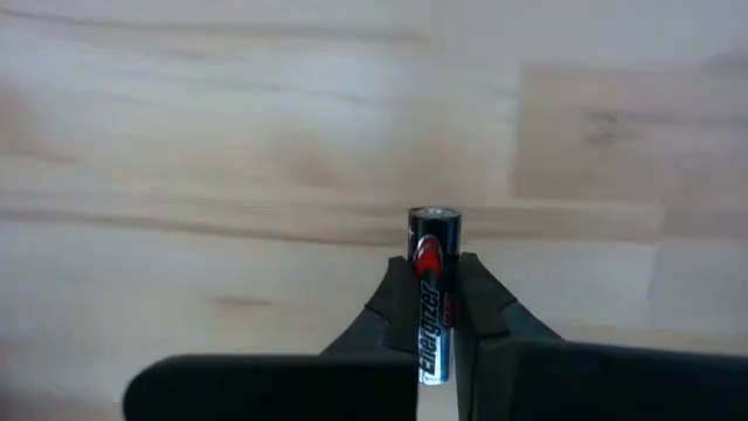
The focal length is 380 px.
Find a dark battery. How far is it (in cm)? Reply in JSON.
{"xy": [433, 220], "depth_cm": 9.5}
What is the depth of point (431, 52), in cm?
12.0
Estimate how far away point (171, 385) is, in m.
0.04
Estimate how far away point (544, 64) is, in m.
0.12
